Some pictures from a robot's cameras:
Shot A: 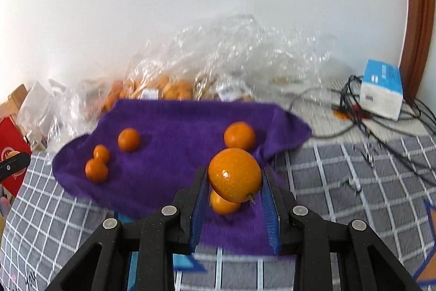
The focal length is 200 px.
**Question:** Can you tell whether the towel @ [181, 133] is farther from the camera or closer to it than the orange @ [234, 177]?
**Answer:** farther

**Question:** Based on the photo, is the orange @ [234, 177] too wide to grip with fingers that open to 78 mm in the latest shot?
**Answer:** No

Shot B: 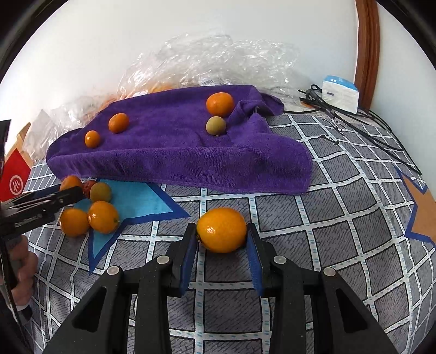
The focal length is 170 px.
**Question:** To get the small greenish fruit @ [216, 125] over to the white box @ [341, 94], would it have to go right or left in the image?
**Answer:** right

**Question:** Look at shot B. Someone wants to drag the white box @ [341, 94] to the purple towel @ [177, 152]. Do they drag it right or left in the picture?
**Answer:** left

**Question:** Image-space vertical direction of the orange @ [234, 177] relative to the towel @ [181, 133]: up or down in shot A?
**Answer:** down

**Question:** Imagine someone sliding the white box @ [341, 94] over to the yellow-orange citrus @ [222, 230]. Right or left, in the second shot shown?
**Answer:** left

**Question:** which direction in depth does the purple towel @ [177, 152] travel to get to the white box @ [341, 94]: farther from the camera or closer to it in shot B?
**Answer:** farther

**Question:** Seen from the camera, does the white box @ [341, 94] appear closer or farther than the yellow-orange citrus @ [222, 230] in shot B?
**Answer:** farther

